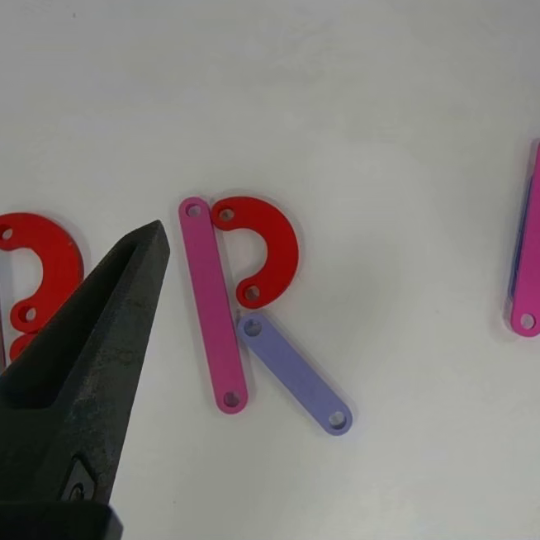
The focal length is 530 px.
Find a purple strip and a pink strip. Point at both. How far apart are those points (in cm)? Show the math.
Purple strip: pixel (294, 375), depth ≈ 30.7 cm
Pink strip: pixel (211, 305), depth ≈ 31.2 cm
Difference in the image plane ≈ 6.3 cm
Depth difference = 31.2 - 30.7 = 0.5 cm
Distance = √(difference in the image plane² + depth difference²) = √(6.3² + 0.5²) = 6.3 cm
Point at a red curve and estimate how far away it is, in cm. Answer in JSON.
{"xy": [284, 249], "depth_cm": 32.5}
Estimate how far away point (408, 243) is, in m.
0.335
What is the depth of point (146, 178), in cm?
33.3
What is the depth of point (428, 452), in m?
0.307
